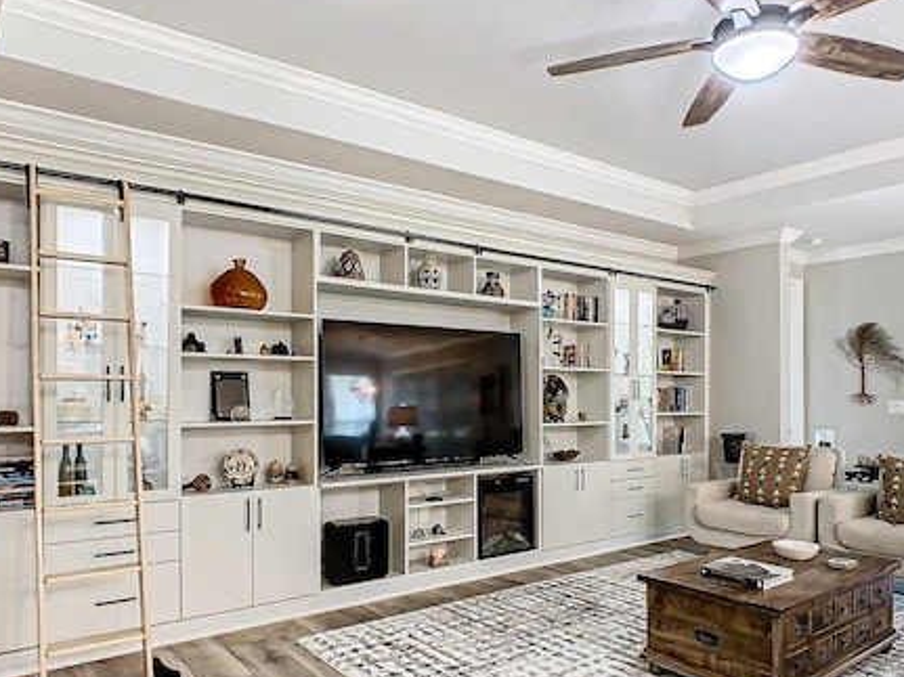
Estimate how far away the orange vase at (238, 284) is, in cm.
398.6
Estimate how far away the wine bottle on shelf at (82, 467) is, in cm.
343.8
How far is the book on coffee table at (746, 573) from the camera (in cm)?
303.5
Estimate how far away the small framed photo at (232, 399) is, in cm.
409.4
